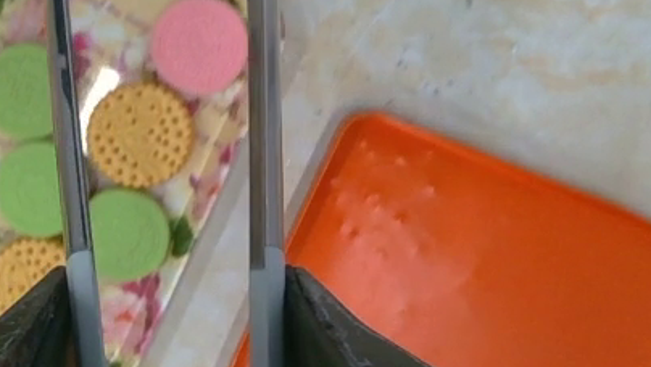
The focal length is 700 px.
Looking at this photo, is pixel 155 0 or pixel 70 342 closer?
pixel 70 342

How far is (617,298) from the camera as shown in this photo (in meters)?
0.36

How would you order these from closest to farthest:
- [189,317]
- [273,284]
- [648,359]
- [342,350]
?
[342,350] < [273,284] < [189,317] < [648,359]

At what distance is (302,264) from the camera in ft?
1.09

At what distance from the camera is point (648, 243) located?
35.5cm

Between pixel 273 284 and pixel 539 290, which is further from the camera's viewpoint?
pixel 539 290

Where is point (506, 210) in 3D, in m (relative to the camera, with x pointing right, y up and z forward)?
(0.082, -0.012, 0.344)

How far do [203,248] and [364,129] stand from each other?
94mm

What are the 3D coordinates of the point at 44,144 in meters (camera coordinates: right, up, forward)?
(-0.128, 0.018, 0.301)

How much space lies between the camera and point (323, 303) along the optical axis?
0.12 meters

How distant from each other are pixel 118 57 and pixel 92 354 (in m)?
0.21

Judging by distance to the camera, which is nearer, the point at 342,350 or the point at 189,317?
the point at 342,350

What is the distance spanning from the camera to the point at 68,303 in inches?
4.66

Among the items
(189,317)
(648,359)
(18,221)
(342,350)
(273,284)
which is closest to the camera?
(342,350)

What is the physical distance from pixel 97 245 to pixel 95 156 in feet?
0.14

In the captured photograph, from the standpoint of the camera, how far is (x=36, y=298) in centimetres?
11.2

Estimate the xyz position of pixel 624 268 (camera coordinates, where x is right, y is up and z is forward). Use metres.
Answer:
(0.137, -0.040, 0.355)

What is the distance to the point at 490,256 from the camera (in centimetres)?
34.6

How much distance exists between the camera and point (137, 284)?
32.2 centimetres

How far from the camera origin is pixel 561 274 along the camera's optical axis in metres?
0.35

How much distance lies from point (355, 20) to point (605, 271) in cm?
16.7

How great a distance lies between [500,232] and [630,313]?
74mm
